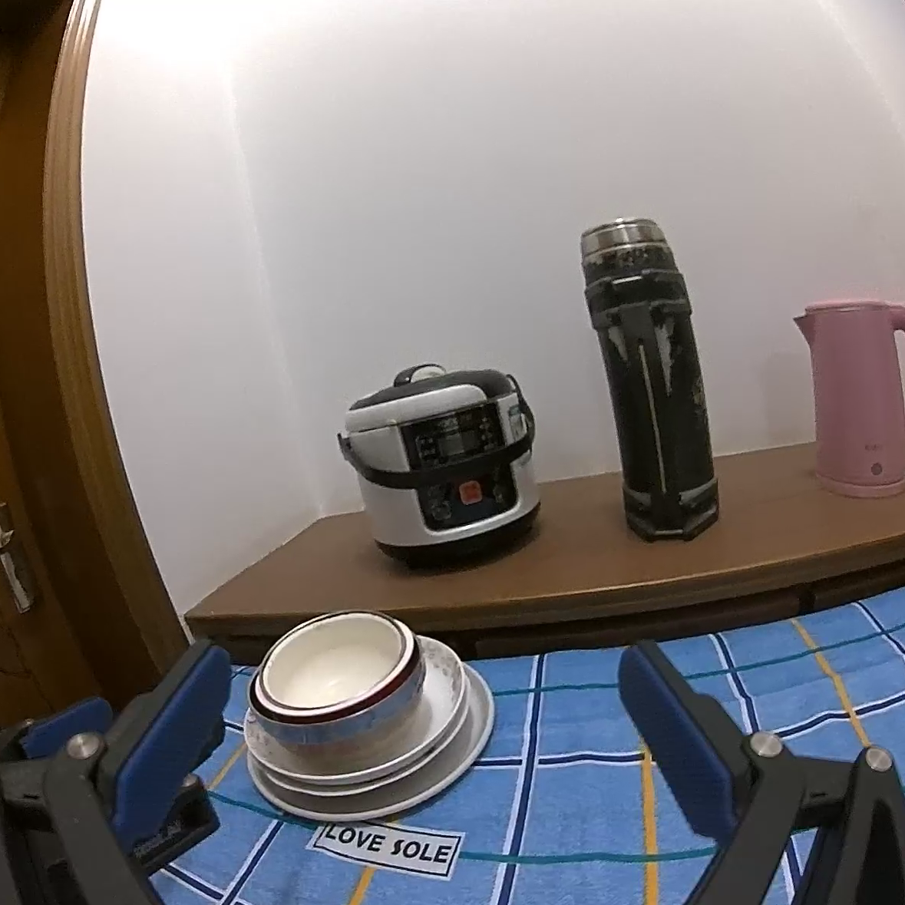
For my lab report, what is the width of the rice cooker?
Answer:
around 8.0 inches
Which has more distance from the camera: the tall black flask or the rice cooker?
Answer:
the rice cooker
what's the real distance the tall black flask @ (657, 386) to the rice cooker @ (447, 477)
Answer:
around 8.9 inches
